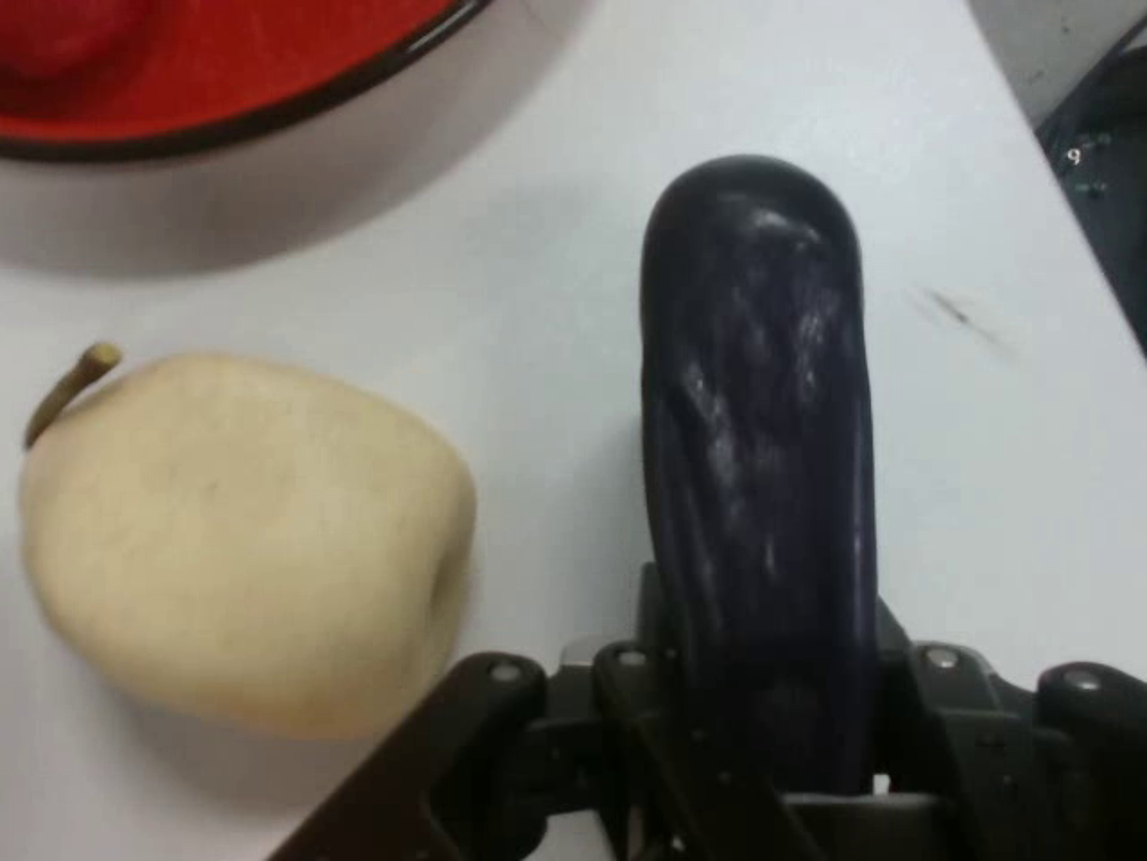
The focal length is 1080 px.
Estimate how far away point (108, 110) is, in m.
0.260
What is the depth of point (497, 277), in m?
0.256
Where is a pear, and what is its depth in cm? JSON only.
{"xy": [244, 537], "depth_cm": 18.3}
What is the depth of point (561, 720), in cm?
13.5
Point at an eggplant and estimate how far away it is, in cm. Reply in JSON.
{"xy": [762, 537], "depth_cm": 14.5}
